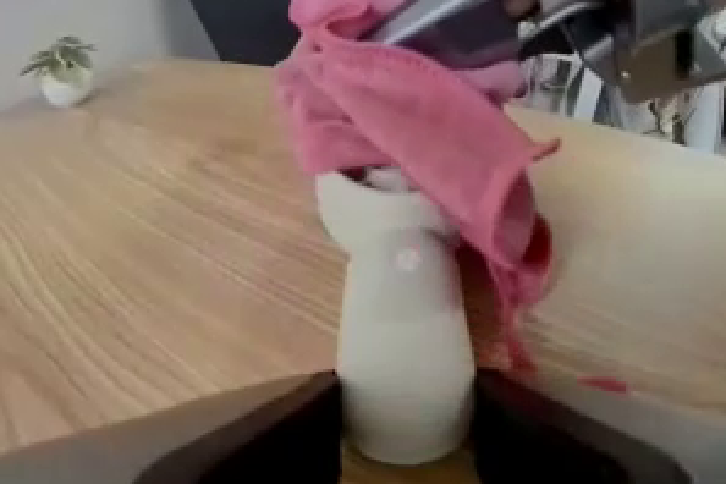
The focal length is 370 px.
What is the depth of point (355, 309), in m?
0.109
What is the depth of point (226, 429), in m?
0.062
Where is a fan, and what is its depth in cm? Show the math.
Pixel: (402, 338)
Opposite edges: (340, 323), (462, 309)
Span in pixels = sqrt((462 - 340)**2 + (323 - 309)**2) = 123 px
Actual span ~ 3.7 cm
Distance = focal length * actual span / span in pixels = 370 * 3.7 / 123 = 11.1 cm
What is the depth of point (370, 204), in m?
0.141
